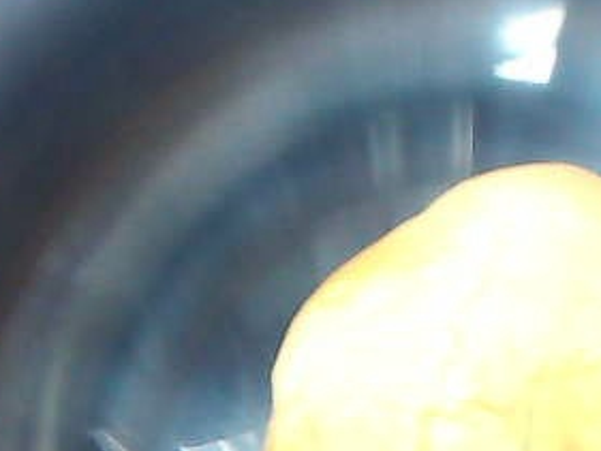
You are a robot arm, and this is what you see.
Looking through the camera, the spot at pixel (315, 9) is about 194 mm away.
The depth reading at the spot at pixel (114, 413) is 235 mm.
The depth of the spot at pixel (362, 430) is 88 mm.
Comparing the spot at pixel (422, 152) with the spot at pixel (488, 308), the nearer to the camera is the spot at pixel (488, 308).
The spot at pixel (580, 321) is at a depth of 90 mm.
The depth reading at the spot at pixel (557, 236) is 95 mm.
